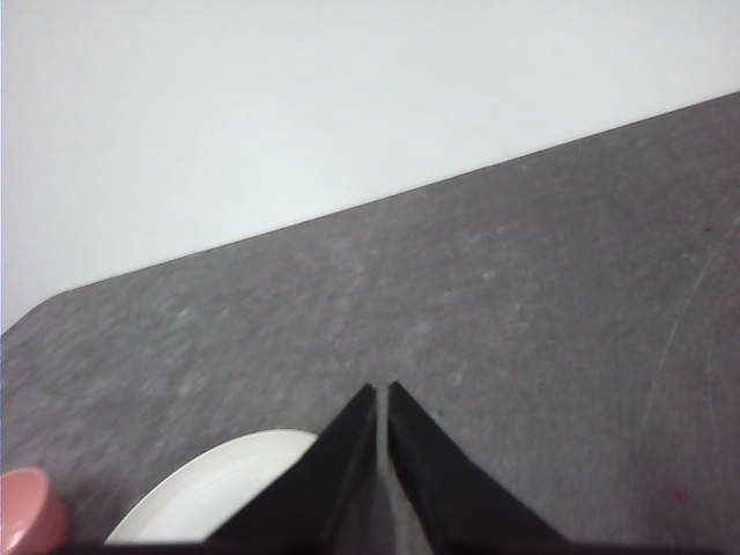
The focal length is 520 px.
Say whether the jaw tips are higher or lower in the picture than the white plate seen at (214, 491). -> higher
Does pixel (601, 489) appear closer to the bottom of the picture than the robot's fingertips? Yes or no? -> yes
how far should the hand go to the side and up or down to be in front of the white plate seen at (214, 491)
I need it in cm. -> left: 12.2 centimeters / down: 21.6 centimeters
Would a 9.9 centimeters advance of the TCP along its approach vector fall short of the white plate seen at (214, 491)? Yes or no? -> yes
